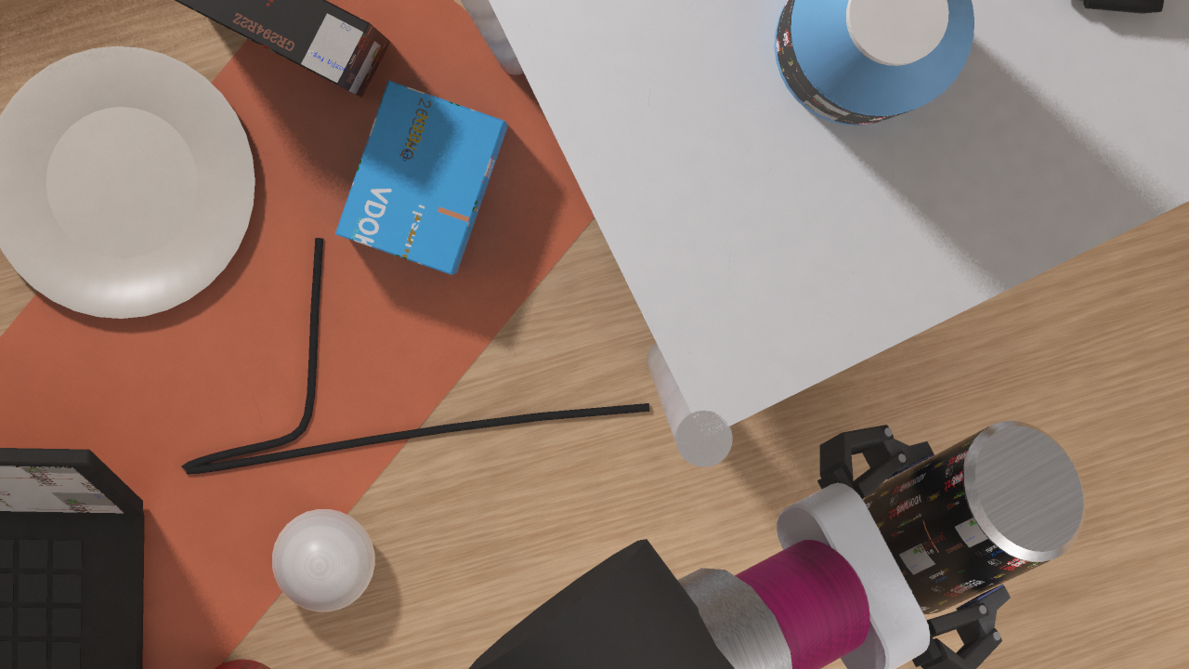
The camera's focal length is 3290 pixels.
The spot at pixel (869,298) nearer to the lens than the plate located at (122,182)? Return a boolean. -> true
The spot at pixel (887,365) nearer to the lens than the spot at pixel (713,111)? Return a boolean. -> false
What distance is the box located at (422,177) from the camera at in meters? Leave out the unit. -> 1.77
